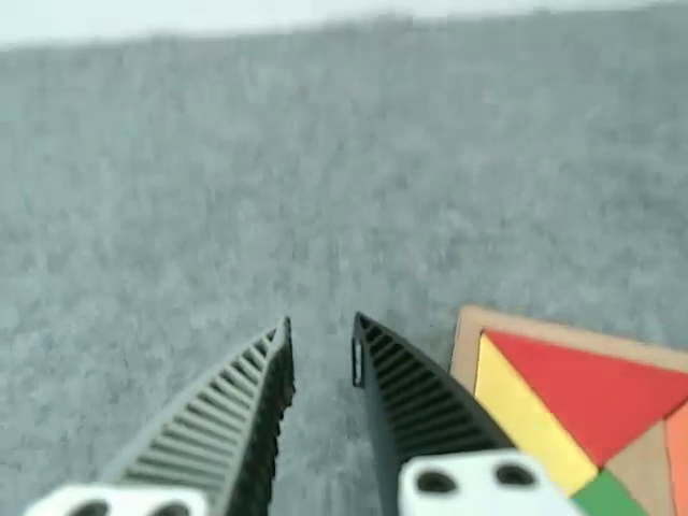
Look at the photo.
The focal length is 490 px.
- Measure how far pixel [86, 140] and pixel [510, 224] are from each other.
(A) 24 cm (B) 7 cm (C) 45 cm (D) 13 cm
- (A)
- Measure how far pixel [61, 249] and pixel [366, 157] are from each other.
(A) 10 cm (B) 16 cm (C) 7 cm
- (B)
- Measure how far pixel [467, 321] and pixel [19, 203] are from each other.
(A) 48 cm (B) 23 cm
- (B)
- Estimate how far from the lens pixel [510, 224] is.
(A) 50 cm (B) 25 cm
- (B)
- Depth estimate for pixel [467, 321], please.
(A) 21 cm (B) 43 cm
- (A)
- How far is pixel [241, 409] from me, looking through this camera?
(A) 9 cm (B) 15 cm (C) 6 cm (D) 4 cm
- (A)
